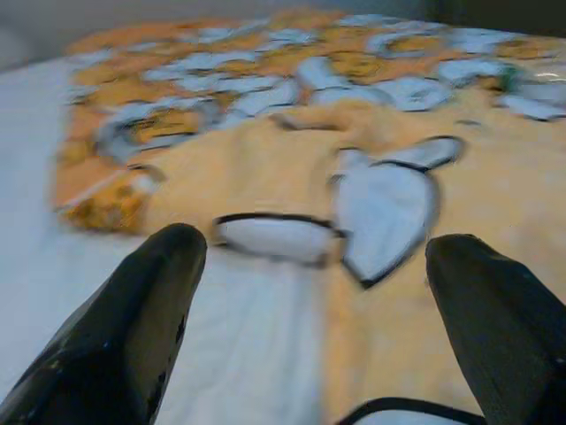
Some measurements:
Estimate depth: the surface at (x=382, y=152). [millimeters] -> Estimated at 316 mm.
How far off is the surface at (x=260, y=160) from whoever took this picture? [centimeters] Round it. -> 34 cm from the camera.
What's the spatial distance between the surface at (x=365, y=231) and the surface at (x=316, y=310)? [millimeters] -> Best guess: 65 mm.
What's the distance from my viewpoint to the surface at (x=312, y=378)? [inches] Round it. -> Its depth is about 9 in.
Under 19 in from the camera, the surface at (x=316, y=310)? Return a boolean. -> true
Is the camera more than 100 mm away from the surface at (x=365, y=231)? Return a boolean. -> true
